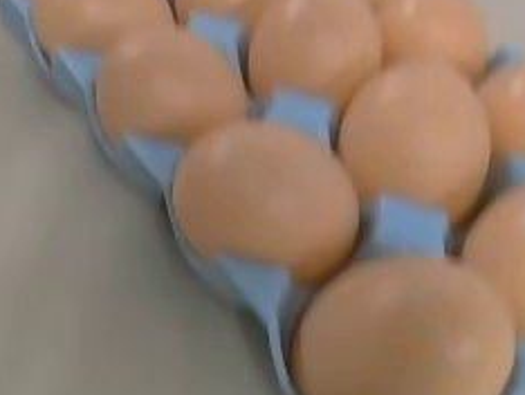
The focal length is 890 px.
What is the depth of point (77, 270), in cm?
23.5
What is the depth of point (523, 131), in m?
0.25
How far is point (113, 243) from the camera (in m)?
0.25
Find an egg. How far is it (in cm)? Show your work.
Position in the image: (404, 342)
Edge pixels: (307, 313), (512, 371)
Span in the image = √((512 - 307)² + (371 - 313)²) = 213 px
True span ≈ 4.4 cm
Depth = focal length × true span / span in the image = 890 × 4.4 / 213 = 18.4 cm
